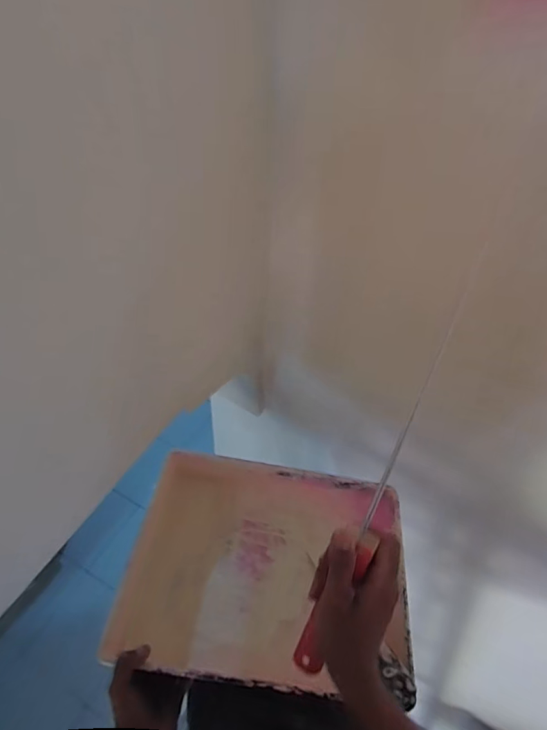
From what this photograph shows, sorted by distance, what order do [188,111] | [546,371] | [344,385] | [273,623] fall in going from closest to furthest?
[188,111] < [273,623] < [546,371] < [344,385]

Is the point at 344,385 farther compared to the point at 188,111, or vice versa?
the point at 344,385

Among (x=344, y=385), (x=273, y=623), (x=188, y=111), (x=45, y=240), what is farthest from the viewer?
(x=344, y=385)

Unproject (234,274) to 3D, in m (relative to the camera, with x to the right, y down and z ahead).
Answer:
(-0.057, -0.133, 0.645)

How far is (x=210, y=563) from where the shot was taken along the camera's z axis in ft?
2.099

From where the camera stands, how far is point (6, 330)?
1.186ft

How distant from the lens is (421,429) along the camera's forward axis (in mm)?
758

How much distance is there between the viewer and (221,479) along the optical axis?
675 mm

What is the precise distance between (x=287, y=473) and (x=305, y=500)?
0.157 feet

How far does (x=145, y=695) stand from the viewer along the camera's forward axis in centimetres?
47.9

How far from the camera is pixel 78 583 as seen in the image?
471 millimetres

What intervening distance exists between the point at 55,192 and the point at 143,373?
238mm

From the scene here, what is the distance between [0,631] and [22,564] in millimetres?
59

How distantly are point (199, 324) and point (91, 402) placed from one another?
7.67 inches

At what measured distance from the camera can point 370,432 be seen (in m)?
0.772

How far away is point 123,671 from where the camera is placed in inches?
18.55

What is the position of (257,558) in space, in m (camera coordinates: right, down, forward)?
(-0.023, 0.269, 0.612)

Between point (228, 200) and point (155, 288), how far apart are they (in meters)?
0.156

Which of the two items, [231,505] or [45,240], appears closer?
[45,240]

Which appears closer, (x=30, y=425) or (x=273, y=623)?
(x=30, y=425)

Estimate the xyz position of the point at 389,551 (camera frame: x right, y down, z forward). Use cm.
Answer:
(10.0, 16.0, 37.7)

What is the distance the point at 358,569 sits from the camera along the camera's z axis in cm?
37.0

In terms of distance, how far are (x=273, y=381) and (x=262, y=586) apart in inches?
14.11
